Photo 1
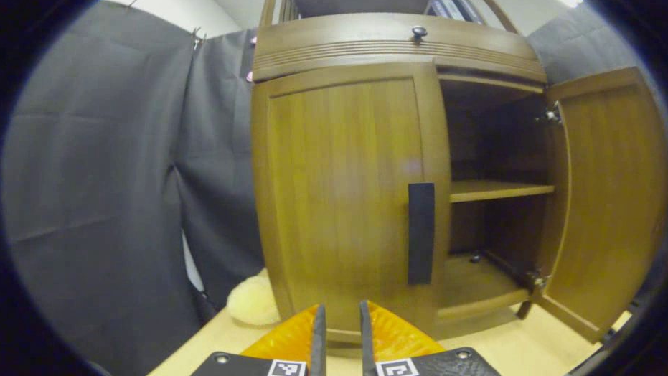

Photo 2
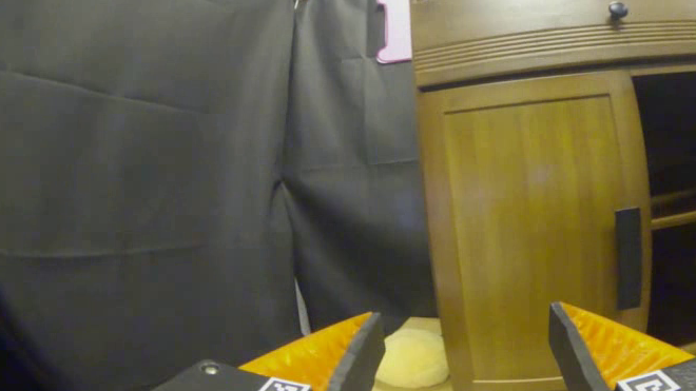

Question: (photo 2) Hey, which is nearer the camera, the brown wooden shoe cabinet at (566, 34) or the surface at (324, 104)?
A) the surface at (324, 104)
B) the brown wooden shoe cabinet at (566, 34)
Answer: B) the brown wooden shoe cabinet at (566, 34)

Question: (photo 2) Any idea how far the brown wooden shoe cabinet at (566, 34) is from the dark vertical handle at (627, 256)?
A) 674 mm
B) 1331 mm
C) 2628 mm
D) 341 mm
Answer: D) 341 mm

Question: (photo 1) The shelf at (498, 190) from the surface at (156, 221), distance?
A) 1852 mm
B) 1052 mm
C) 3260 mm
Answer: B) 1052 mm

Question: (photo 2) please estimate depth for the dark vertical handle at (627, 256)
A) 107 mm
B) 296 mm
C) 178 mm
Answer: B) 296 mm

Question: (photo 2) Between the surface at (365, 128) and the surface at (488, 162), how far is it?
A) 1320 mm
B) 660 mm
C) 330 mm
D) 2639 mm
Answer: B) 660 mm

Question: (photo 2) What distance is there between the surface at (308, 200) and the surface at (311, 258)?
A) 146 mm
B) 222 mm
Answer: B) 222 mm

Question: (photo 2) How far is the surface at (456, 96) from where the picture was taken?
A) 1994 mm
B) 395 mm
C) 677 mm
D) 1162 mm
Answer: B) 395 mm

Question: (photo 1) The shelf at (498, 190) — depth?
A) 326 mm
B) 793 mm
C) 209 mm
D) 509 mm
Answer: A) 326 mm

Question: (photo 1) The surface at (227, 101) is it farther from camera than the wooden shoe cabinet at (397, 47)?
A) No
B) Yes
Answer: B) Yes

